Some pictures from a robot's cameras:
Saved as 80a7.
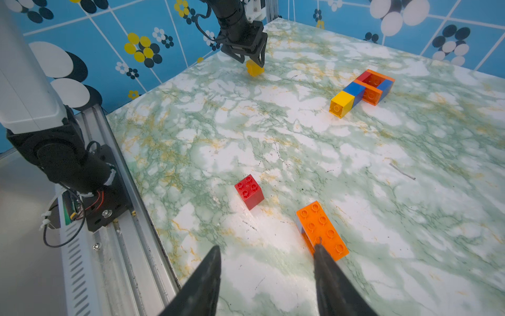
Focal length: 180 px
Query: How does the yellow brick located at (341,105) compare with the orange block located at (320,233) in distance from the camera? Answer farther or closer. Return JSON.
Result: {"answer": "farther"}
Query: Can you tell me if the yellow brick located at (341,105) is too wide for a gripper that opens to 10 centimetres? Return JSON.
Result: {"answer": false}
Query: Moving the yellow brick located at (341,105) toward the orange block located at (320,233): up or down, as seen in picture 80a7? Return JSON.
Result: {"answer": "down"}
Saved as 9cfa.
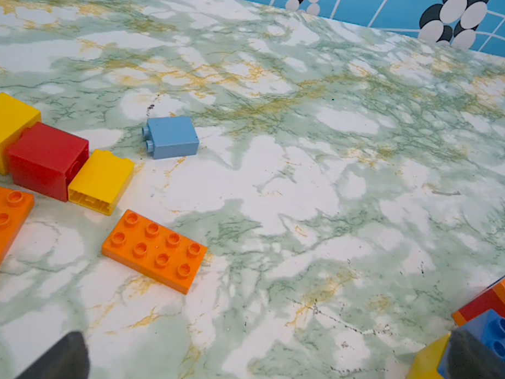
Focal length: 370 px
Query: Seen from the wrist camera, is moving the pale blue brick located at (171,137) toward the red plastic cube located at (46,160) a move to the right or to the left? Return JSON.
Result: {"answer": "left"}
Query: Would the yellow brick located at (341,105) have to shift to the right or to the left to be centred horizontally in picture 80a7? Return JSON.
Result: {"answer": "left"}
